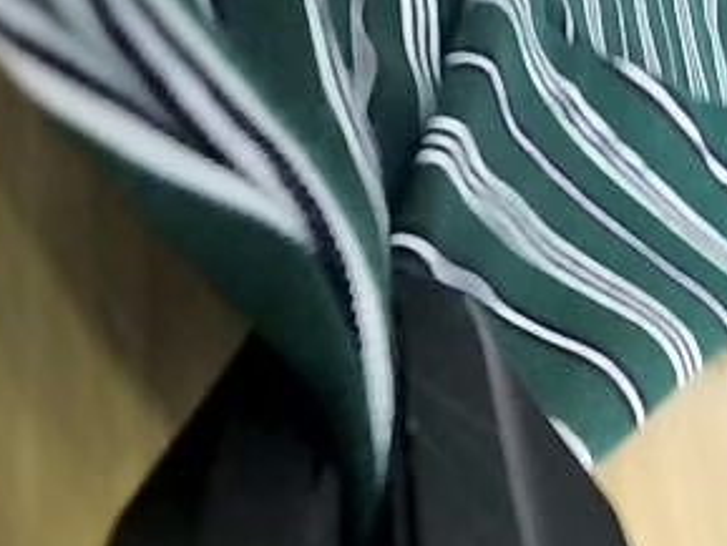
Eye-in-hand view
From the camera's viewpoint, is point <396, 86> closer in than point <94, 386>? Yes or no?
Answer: No.
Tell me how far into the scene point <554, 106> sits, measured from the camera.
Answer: Approx. 16.3 centimeters.
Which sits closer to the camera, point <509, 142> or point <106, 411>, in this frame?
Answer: Point <106, 411>.
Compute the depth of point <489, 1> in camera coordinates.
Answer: Approx. 15.7 centimeters.
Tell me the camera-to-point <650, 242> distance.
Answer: Approx. 17.7 centimeters.
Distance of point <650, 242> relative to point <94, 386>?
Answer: Approx. 13.0 centimeters.
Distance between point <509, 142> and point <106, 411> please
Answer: Approx. 9.3 centimeters.
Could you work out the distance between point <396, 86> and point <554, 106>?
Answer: Approx. 4.4 centimeters.
